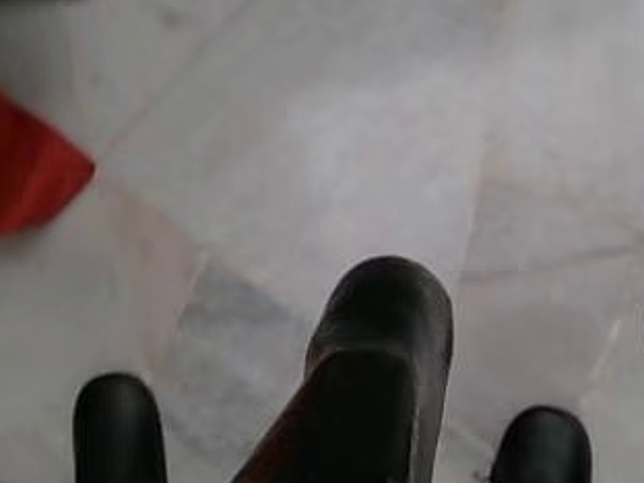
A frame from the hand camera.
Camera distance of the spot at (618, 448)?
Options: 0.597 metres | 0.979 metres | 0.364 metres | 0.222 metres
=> 0.597 metres
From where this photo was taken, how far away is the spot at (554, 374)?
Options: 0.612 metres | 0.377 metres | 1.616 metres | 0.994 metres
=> 0.612 metres
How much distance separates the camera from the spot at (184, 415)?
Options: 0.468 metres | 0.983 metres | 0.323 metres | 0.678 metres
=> 0.678 metres
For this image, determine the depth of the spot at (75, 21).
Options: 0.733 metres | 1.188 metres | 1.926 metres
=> 0.733 metres
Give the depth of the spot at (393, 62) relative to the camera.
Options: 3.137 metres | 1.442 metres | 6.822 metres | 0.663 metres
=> 0.663 metres
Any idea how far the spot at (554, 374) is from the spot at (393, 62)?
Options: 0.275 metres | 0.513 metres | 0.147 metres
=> 0.275 metres
